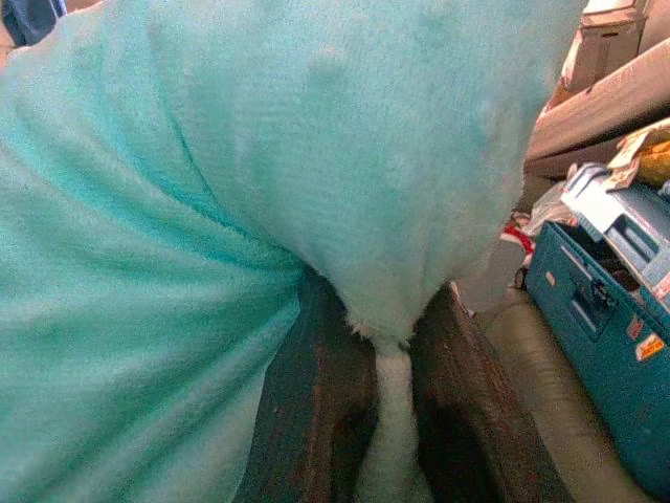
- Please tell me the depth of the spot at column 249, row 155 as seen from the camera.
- 7.0 centimetres
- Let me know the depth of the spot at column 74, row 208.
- 9.3 centimetres
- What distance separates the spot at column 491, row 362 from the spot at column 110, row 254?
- 7.8 centimetres
